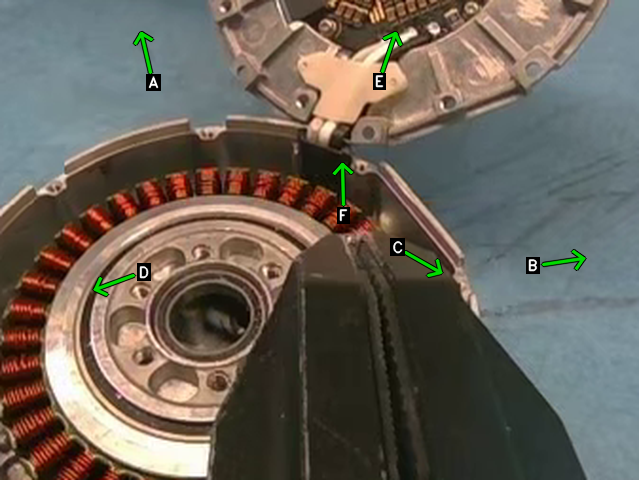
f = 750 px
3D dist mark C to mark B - 0.114 m.
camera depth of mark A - 0.239 m.
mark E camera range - 0.165 m.
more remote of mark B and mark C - Mark B.
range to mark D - 0.145 m.
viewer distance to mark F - 0.162 m.
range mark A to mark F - 0.112 m.
